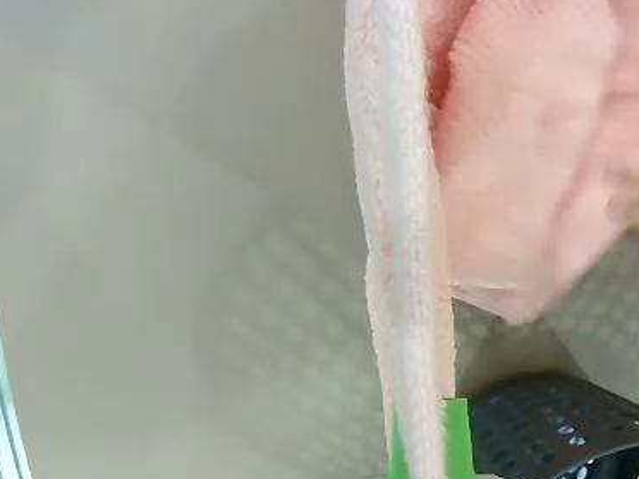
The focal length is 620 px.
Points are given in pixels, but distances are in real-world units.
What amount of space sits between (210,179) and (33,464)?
30.5cm

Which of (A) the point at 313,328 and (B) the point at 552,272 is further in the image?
(A) the point at 313,328

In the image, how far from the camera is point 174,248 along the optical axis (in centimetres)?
48.2

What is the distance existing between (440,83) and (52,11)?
1.027ft

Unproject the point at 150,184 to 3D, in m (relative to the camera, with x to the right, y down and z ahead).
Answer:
(-0.133, -0.043, 0.476)

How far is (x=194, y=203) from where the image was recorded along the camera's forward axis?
47.9 centimetres

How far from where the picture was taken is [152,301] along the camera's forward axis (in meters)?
0.488

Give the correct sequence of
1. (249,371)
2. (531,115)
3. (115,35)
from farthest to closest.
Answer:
(249,371) → (115,35) → (531,115)

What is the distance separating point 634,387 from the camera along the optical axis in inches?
20.39

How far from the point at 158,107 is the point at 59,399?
257mm

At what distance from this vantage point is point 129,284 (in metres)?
0.485

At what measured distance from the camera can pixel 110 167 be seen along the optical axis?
47.2 centimetres

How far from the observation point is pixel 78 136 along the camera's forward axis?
1.533 feet

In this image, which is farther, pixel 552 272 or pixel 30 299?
pixel 30 299

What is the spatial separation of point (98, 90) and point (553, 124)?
1.114ft

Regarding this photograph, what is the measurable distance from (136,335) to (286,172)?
0.178 metres

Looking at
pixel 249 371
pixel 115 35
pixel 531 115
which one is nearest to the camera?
pixel 531 115

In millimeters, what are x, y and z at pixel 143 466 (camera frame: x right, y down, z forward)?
(-158, 194, 507)

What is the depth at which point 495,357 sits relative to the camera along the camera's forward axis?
0.506 metres

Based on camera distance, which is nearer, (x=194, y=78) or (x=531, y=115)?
(x=531, y=115)

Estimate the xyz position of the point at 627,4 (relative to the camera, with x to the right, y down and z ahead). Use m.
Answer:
(0.210, -0.170, 0.378)

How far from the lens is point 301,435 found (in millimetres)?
508

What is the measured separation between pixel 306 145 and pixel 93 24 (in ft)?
0.652
